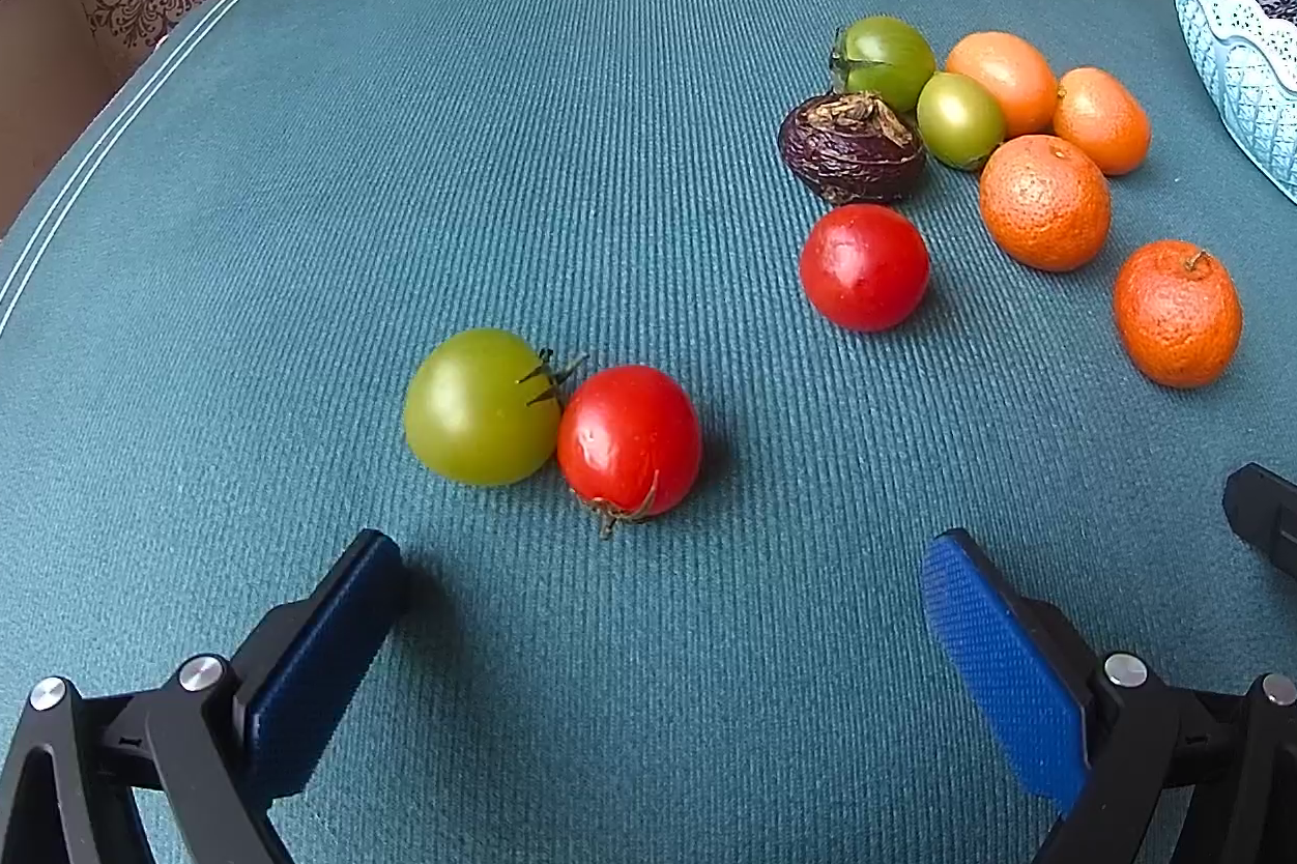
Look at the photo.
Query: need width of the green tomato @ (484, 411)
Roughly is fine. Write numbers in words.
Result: three centimetres
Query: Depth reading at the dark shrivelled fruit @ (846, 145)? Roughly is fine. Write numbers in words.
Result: sixteen centimetres
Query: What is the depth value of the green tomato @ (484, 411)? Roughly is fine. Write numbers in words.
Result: eleven centimetres
